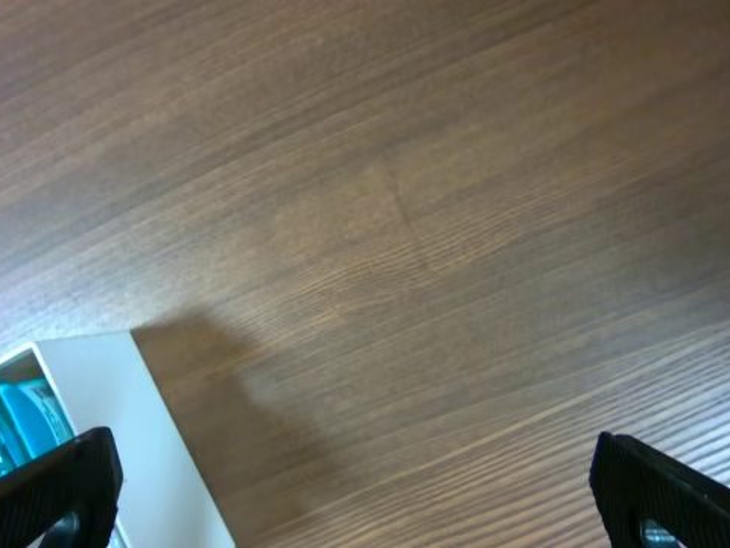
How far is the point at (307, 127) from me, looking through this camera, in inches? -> 15.2 inches
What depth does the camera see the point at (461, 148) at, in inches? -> 14.6 inches
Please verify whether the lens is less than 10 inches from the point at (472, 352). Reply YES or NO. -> NO
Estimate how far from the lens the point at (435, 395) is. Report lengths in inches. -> 14.3 inches
